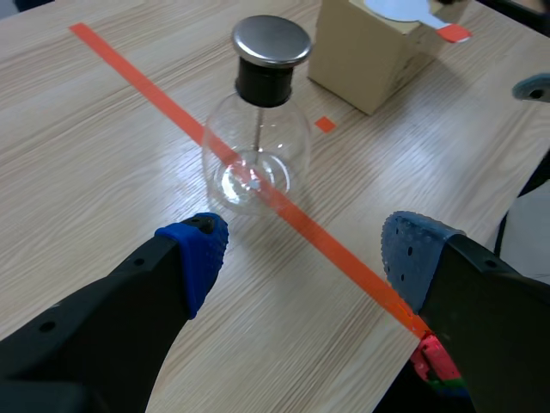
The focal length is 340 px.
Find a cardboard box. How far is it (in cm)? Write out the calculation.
Pixel: (367, 55)
Edge pixels: (351, 103), (385, 18)
Apparent span = √((385 − 351)² + (103 − 18)²) = 92 px
Actual span ≈ 9.8 cm
Distance = focal length × actual span / apparent span = 340 × 9.8 / 92 = 36.2 cm
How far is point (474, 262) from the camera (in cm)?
8.8
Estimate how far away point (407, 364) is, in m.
0.29
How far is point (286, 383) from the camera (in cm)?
24.9
